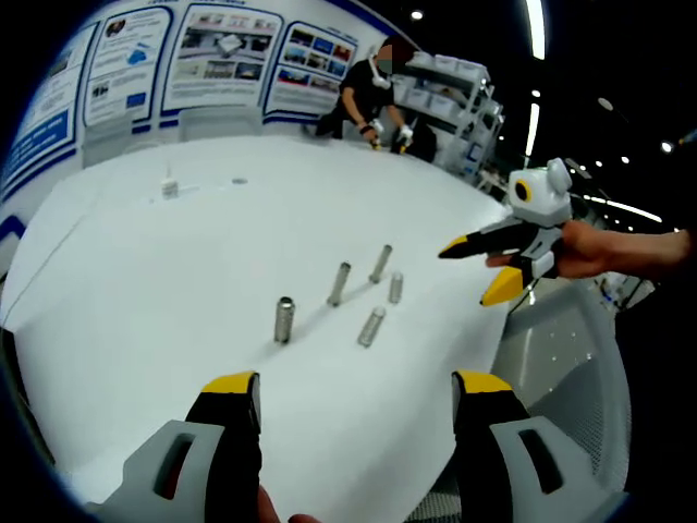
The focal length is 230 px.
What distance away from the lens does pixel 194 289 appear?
0.221 m

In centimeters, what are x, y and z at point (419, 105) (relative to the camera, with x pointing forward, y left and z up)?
(209.6, -77.3, 184.8)

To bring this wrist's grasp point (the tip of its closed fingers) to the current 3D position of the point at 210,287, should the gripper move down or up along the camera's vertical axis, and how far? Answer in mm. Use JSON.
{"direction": "up", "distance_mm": 35}

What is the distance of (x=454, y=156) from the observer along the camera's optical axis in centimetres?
238.0

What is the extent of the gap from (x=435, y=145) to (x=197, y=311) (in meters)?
2.582

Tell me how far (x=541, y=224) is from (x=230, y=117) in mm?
1163

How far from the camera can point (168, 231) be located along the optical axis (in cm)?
27.3

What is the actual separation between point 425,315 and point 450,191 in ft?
3.092

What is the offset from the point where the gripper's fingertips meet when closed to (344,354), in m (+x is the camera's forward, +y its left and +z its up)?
(0.106, 0.011, -0.030)

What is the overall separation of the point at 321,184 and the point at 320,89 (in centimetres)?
225.6

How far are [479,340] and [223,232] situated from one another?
414mm

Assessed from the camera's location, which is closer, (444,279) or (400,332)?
(400,332)

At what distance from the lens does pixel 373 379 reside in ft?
0.680

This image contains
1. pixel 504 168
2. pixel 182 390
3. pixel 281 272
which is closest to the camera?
pixel 182 390

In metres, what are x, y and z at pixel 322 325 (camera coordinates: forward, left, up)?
(0.243, 0.032, -0.063)

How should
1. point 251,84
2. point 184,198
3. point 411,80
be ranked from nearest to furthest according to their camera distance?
point 184,198, point 251,84, point 411,80

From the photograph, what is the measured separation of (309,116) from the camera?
2.165m

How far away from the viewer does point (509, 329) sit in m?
0.334

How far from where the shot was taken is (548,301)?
0.949 ft

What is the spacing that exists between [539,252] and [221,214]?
45.7cm

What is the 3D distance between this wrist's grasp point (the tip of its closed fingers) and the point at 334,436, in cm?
9.2

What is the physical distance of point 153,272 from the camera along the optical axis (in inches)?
8.34

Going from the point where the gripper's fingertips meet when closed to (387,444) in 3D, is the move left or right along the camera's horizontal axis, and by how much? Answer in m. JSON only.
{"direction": "right", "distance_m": 0.027}

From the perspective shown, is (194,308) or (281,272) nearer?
(194,308)

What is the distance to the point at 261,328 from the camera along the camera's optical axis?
0.216m

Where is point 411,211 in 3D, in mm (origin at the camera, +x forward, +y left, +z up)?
(592, -157, 146)

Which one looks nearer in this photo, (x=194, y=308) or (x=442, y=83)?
(x=194, y=308)
